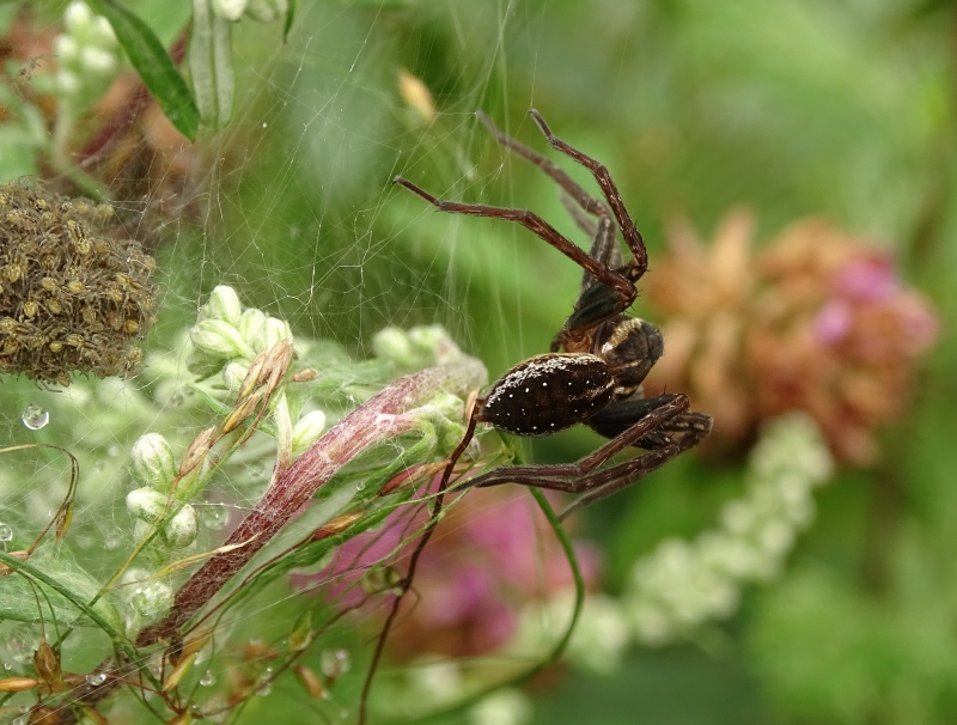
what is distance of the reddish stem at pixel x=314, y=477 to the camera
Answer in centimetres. It's roughly 10.3 centimetres from the lens.
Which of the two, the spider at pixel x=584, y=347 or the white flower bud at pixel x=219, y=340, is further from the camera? The spider, I'd say.
